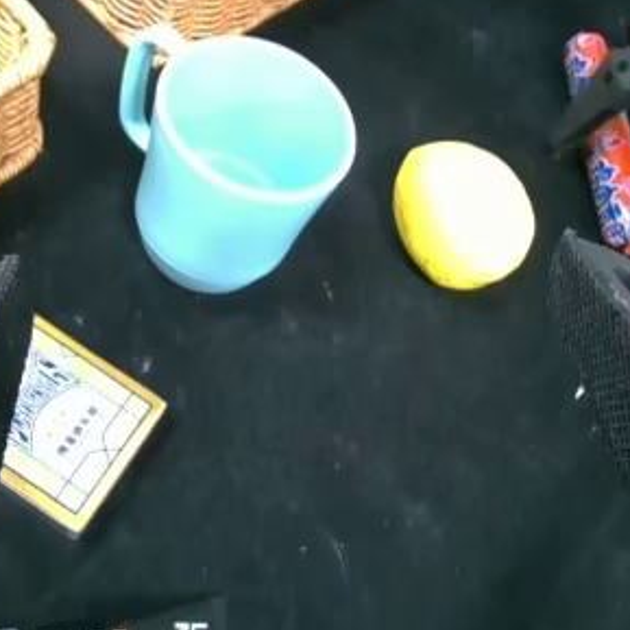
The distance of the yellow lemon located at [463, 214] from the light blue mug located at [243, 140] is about 113 millimetres.
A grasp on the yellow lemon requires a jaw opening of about 67 millimetres.
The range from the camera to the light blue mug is 325 millimetres.
